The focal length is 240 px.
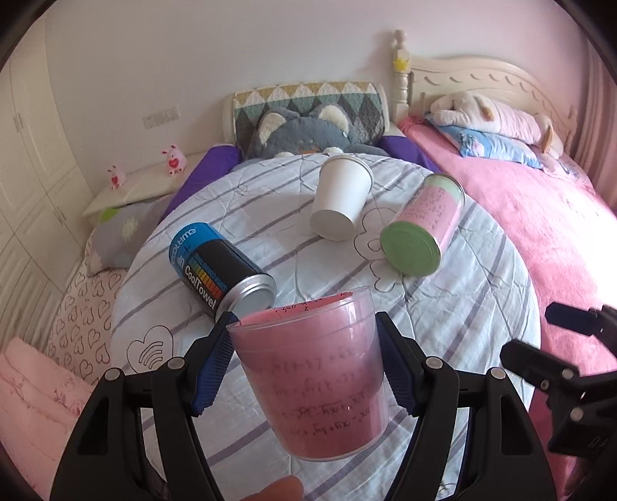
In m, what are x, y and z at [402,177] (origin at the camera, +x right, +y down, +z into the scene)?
(0.169, -0.129, 0.364)

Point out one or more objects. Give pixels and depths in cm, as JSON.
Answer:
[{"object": "striped round tabletop", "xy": [482, 293], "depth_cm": 20.0}, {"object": "pink cup", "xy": [312, 378], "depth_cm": 7.6}]

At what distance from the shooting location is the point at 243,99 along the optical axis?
0.90 m

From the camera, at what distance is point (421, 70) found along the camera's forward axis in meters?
0.81

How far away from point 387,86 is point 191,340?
1.30 m

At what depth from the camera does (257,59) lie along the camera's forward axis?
862 millimetres

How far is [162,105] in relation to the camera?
0.98m

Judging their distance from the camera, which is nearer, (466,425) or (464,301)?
(466,425)

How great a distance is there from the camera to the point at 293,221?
0.31m

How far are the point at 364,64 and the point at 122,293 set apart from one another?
1.28 metres

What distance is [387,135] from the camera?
2.930 feet

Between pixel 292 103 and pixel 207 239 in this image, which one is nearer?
pixel 207 239

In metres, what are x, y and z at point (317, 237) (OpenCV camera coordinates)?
(0.017, -0.020, 0.288)

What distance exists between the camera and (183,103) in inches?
39.13

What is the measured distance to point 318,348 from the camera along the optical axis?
79mm

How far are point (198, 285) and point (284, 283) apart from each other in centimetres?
9.0

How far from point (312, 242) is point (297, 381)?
0.21 metres

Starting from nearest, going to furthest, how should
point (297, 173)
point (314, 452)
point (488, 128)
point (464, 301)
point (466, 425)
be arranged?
point (314, 452)
point (466, 425)
point (464, 301)
point (297, 173)
point (488, 128)
